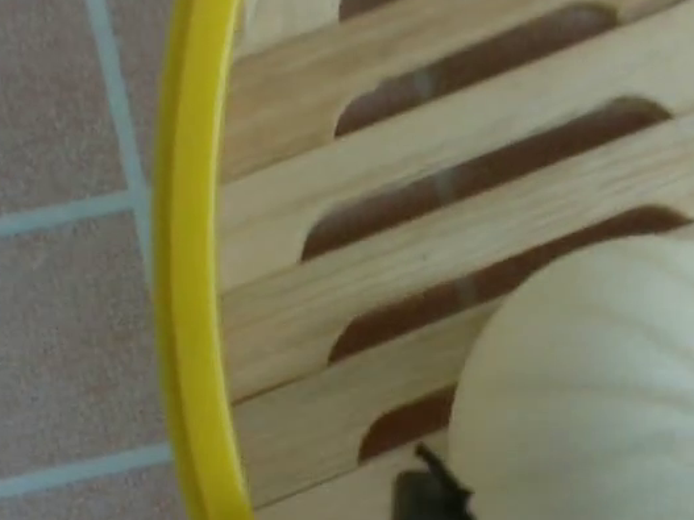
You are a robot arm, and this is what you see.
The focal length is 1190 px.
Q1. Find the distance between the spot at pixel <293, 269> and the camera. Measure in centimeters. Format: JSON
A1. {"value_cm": 16.7}

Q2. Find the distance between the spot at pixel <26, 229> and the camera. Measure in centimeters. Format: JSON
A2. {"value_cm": 19.8}

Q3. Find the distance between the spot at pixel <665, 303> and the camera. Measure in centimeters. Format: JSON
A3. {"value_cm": 14.9}

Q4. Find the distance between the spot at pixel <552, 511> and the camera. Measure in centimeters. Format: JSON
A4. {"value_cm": 14.6}

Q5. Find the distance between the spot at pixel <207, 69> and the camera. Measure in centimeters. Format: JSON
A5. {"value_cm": 13.8}

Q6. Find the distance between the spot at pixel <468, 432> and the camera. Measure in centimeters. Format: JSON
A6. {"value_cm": 15.1}

